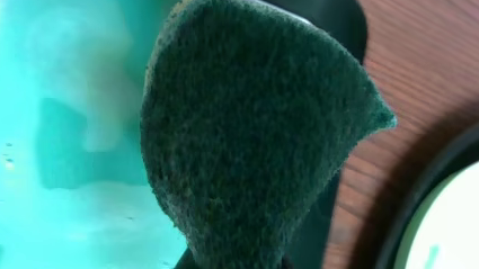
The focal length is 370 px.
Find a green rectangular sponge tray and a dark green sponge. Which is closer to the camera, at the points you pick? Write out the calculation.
Green rectangular sponge tray: at (5, 153), depth ≈ 16.5 cm
Dark green sponge: at (254, 143), depth ≈ 7.1 cm
Compare the depths: 7.1 < 16.5
Answer: dark green sponge
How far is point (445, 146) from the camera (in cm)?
25.9
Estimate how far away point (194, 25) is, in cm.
7.5
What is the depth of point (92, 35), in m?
0.182
